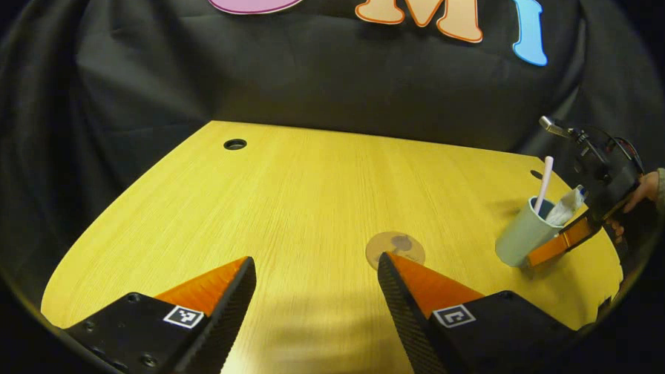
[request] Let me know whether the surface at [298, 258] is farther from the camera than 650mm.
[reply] no
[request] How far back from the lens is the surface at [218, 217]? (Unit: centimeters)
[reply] Depth: 30.8cm.
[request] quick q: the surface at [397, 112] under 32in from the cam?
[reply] yes
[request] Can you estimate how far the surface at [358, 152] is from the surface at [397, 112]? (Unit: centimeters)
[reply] approx 17.3cm
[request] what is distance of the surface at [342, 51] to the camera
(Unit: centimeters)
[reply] The surface at [342, 51] sits about 45.6cm away.
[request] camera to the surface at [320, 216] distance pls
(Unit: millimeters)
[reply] It's 339mm away.
